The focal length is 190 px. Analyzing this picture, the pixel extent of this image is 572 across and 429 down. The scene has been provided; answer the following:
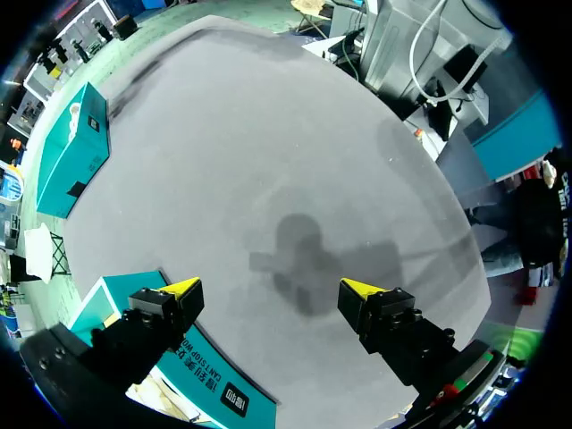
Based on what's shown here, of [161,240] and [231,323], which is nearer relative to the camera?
[231,323]

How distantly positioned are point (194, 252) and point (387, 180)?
0.373 meters

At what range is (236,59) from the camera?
1.252 feet

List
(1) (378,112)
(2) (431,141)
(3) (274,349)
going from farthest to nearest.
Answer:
(2) (431,141) → (1) (378,112) → (3) (274,349)

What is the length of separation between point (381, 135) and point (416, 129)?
45.5 cm

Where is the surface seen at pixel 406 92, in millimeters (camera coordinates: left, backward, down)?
(-512, -519, -494)

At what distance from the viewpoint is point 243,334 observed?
0.888 ft

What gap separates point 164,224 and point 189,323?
280mm

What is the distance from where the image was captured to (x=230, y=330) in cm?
27.2

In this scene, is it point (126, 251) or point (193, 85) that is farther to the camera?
point (193, 85)

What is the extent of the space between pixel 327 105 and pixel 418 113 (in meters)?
0.612

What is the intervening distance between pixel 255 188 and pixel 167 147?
0.221m

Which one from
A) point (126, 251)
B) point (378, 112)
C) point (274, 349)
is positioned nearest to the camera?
point (274, 349)

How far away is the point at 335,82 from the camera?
1.179 ft

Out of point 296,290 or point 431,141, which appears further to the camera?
point 431,141

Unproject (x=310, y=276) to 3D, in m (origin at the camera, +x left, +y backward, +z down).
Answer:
(-0.049, -0.288, 0.099)

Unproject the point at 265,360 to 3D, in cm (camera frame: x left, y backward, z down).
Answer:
(2.5, -26.1, 25.9)

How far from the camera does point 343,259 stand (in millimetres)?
292

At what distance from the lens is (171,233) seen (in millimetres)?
302

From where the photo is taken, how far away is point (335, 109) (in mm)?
343

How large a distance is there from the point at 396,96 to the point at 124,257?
1.037 m

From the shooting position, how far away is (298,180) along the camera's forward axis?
315 mm

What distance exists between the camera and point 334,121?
1.107 feet
